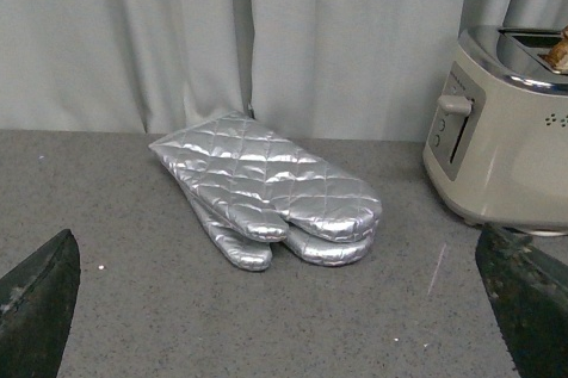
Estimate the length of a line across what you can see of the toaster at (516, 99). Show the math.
Actual size ≈ 22.8 cm
Edges: (516, 29), (516, 227)
Size in the image = 227 - 29 = 198 px
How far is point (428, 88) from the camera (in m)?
0.637
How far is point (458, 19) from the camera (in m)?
0.578
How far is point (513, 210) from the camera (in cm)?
50.3
